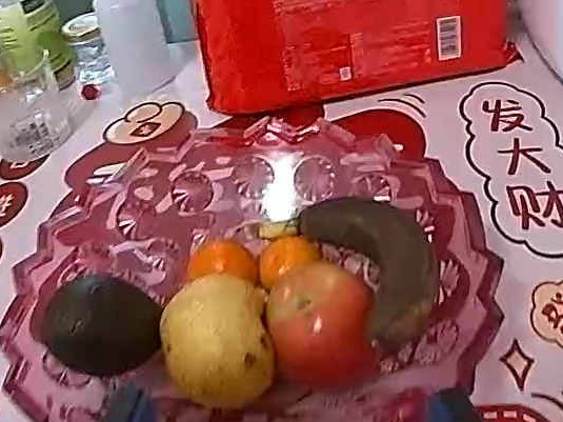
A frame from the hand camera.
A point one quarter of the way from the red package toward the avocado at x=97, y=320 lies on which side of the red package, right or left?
left
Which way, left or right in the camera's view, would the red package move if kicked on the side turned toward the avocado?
right
